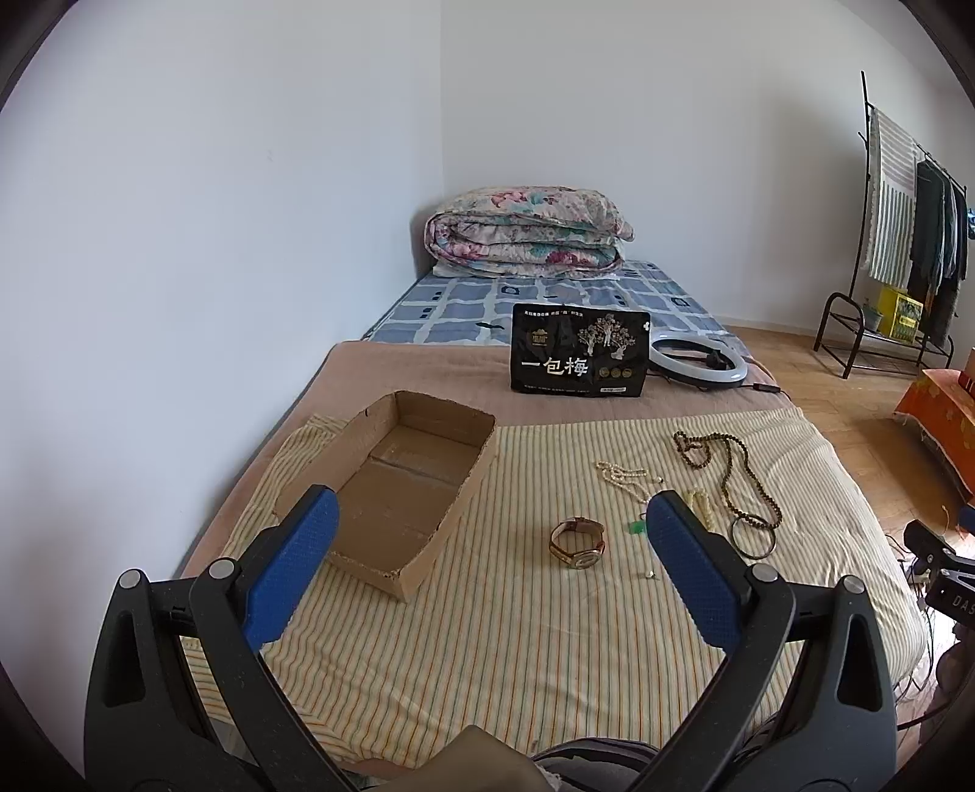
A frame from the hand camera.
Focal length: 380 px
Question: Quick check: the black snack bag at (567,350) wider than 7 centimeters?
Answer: Yes

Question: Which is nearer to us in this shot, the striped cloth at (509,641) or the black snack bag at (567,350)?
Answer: The striped cloth

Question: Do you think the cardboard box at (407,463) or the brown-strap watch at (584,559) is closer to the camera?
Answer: The brown-strap watch

